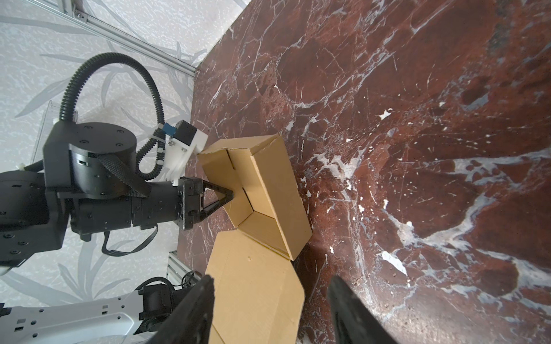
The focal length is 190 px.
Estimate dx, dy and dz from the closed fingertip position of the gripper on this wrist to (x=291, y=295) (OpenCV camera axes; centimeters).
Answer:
(3.0, 9.3, 15.0)

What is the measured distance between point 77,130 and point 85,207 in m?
0.08

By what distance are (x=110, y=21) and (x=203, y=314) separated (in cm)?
93.4

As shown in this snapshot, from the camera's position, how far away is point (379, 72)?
24.5cm

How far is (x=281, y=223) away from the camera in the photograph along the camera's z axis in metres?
0.24

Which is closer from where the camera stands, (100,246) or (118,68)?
(100,246)

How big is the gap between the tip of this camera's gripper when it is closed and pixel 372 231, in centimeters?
18.4

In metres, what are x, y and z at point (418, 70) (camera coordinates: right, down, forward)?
(0.166, -0.107, 0.214)

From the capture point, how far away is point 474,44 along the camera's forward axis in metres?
0.18

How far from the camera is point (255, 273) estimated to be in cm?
28.3

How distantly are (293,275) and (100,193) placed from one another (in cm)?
24.0

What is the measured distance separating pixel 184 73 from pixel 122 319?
833 mm

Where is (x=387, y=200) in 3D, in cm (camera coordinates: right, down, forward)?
(13.7, 2.9, 22.1)

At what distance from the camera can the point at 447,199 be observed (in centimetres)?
18.4

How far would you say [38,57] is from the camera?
0.58m

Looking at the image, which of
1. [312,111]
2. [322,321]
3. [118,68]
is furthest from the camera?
[118,68]

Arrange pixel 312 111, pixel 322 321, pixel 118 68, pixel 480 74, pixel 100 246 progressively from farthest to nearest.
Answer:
pixel 118 68
pixel 100 246
pixel 312 111
pixel 322 321
pixel 480 74

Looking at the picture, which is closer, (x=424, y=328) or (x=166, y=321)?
(x=166, y=321)

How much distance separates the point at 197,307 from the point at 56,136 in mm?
218

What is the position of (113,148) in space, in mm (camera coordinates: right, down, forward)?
(-157, -24, 197)

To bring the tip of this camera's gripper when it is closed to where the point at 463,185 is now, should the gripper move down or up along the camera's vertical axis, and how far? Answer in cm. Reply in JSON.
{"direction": "up", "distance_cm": 4.0}

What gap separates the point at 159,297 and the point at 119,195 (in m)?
0.33

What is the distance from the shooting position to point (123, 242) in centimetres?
68.8

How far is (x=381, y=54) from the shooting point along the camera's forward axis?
0.25 m

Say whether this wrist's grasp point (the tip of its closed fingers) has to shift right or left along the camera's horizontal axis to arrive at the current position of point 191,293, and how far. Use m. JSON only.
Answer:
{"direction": "left", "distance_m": 0.031}

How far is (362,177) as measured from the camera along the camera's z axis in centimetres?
24.6

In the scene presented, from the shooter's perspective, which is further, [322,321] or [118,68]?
[118,68]
